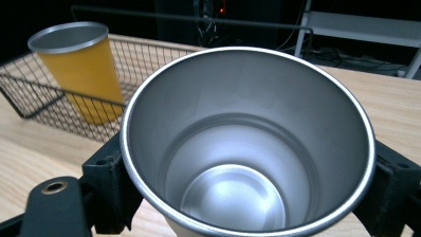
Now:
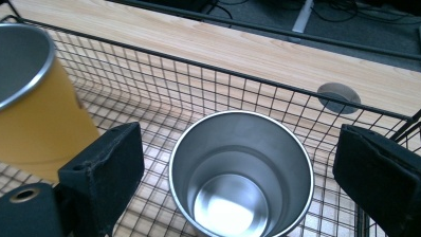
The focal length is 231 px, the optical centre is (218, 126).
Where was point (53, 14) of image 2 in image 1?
hidden
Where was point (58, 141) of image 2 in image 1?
[94, 85]
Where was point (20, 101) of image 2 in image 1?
[83, 50]
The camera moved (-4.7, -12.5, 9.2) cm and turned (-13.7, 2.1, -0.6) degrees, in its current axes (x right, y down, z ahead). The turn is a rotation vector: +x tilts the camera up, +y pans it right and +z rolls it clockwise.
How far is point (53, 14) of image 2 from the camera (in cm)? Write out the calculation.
Match in image 1: hidden, so can't triangulate
Estimated depth ≈ 37.1 cm
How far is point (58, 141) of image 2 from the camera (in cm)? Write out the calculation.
Match in image 1: (94, 85)
Lens distortion: small
Without the rotation = (94, 85) rotated by (13.7, -2.1, 0.6) degrees = (73, 21)
Parallax in y = 21 - 141 = -120 px
Pixels from centre = 21 - 126 = -105 px
Depth = (focal length × move down - pixels from centre × move ahead) / parallax = (231 × (-12.5) - (-105) × 9.2) / (-120) = (-2887.5 - (-966)) / (-120) = -1921.5 / (-120) = 16.0 cm
